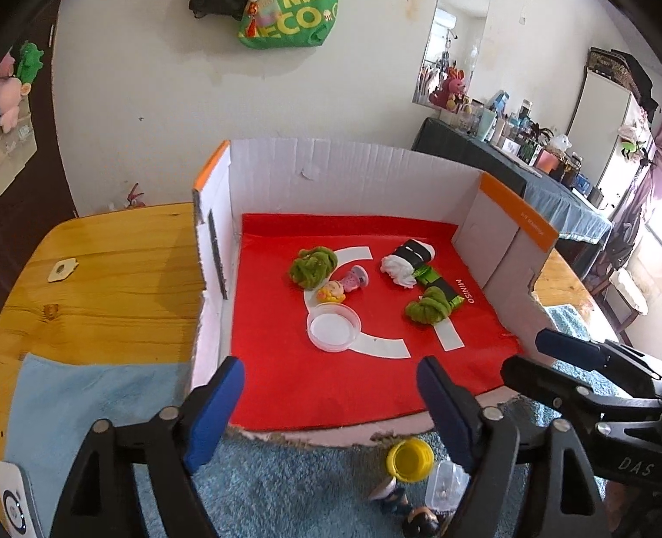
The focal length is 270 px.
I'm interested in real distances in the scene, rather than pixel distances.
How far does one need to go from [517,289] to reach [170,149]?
50.76 inches

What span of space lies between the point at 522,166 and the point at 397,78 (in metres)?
0.655

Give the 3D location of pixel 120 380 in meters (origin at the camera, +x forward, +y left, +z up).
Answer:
(0.138, 0.156, -0.079)

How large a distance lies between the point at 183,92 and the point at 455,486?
1305 millimetres

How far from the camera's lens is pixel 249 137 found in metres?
1.030

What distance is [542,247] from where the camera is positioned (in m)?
0.183

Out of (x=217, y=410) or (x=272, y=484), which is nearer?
(x=217, y=410)

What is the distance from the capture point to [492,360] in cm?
19.1

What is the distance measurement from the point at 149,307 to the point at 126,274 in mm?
65

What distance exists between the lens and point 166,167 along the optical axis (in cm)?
100.2

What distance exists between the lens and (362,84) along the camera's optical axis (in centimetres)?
95.9

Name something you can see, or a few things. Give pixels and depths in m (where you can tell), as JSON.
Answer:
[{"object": "small doll", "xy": [332, 292], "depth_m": 0.213}, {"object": "open-front cardboard box", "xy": [356, 174], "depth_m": 0.254}, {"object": "shallow clear lid", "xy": [333, 327]}, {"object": "white-and-black roll", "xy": [408, 261], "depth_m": 0.250}]

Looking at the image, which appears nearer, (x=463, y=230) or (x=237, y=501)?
(x=237, y=501)

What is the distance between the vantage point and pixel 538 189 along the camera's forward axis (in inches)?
25.90

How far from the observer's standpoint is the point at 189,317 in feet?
0.654

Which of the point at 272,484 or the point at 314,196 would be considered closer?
the point at 272,484

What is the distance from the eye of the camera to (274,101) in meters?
0.945

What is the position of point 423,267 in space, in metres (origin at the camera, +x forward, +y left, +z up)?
(0.266, -0.096, 0.002)
